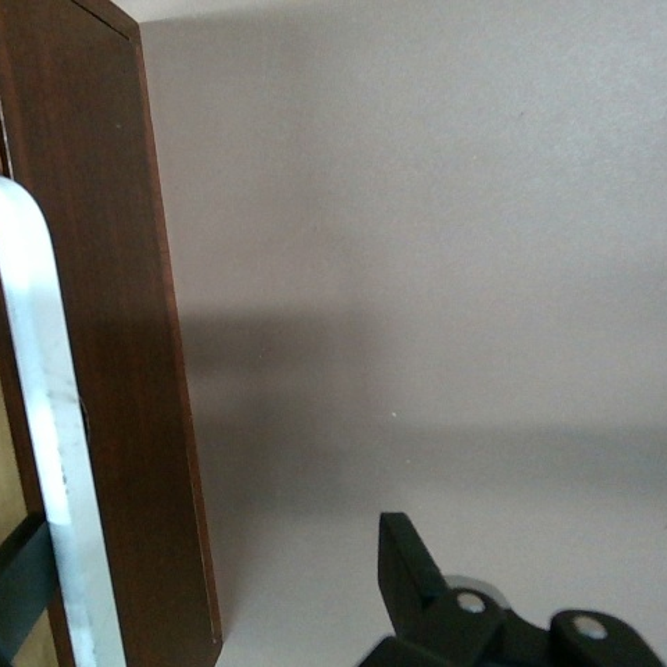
- the white handle left or right of hand: Left
- wrist cam up-down from the tool axis to the white handle: Up by 9.3 centimeters
